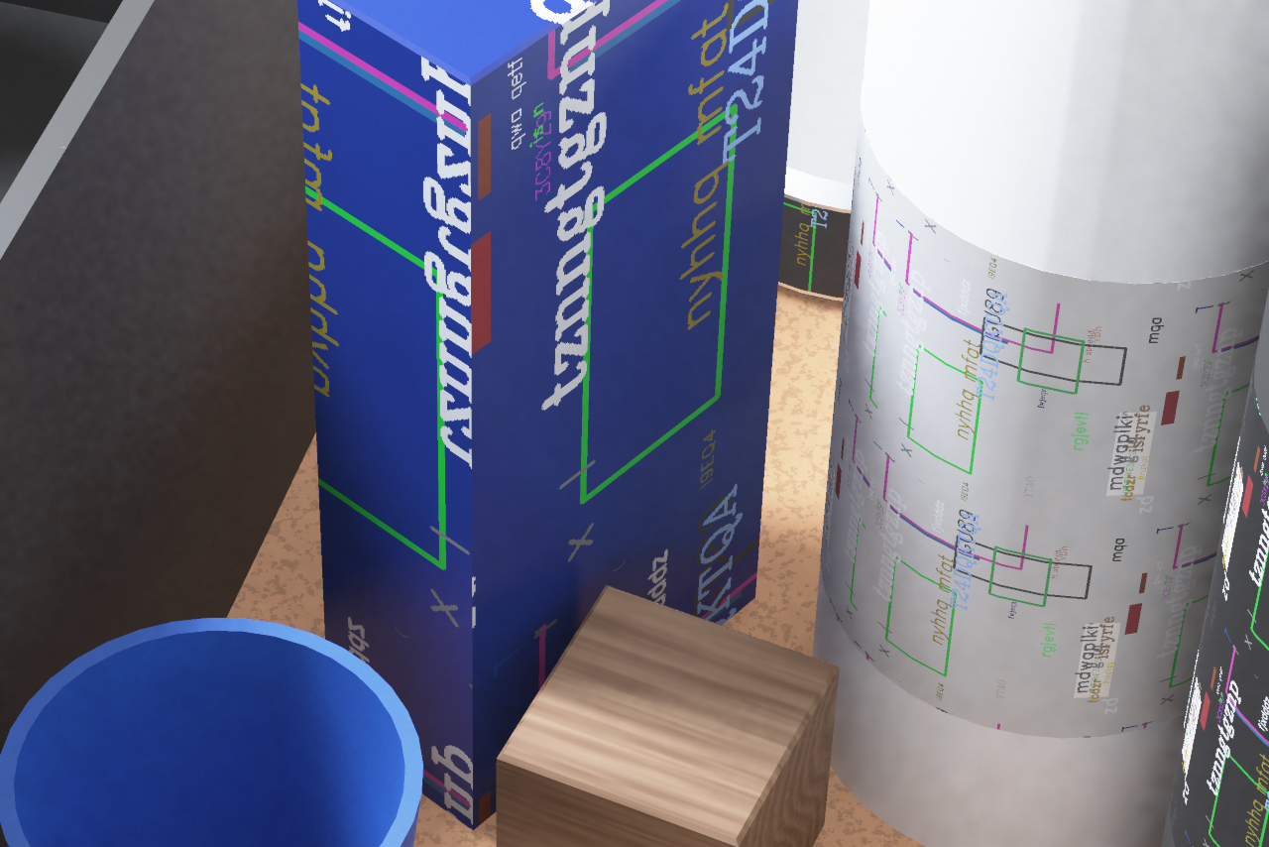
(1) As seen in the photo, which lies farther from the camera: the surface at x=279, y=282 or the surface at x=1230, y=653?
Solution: surface at x=279, y=282
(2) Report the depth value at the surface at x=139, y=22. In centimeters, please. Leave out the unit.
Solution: 65.8
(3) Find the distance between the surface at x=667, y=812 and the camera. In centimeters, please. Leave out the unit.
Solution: 69.4
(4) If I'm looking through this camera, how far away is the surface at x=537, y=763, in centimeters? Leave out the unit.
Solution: 70.2
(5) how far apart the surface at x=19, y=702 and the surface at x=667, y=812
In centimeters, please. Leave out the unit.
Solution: 11.7
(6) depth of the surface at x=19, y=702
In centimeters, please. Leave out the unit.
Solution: 67.0
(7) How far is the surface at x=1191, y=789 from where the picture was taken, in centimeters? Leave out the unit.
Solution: 68.8
